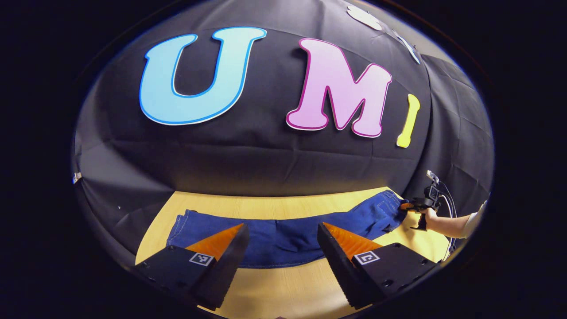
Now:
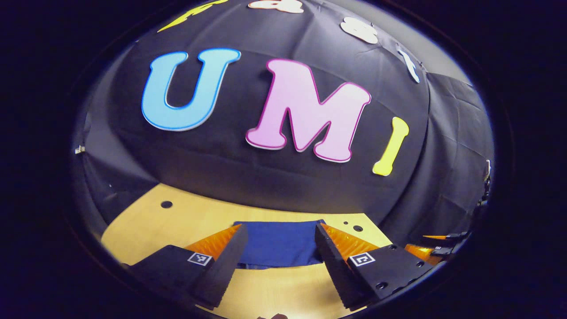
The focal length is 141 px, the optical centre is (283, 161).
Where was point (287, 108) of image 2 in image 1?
[326, 86]
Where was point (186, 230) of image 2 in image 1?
hidden
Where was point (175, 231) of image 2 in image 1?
hidden
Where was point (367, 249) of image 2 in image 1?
on the gripper
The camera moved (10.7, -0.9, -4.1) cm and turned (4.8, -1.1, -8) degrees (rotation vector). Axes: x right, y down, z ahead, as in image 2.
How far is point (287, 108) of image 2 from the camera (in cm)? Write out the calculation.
Match in image 1: (326, 86)
Lens distortion: too large to triangulate
Depth by eye ≈ 30.2 cm
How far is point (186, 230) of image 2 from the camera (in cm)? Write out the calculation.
Match in image 1: hidden, so can't triangulate
Depth by eye ≈ 24.0 cm
